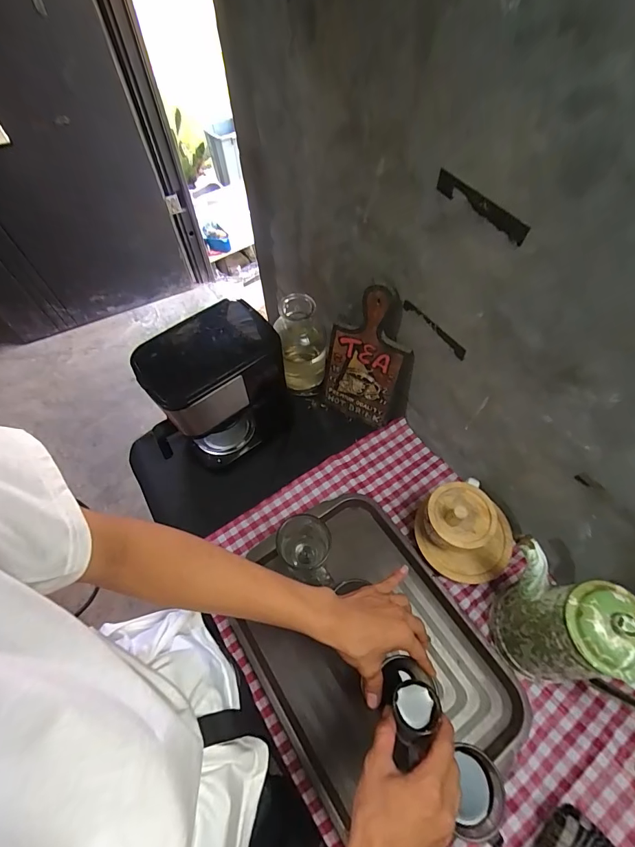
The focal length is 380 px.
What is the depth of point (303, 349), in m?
0.688
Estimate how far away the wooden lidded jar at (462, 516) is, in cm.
59.0
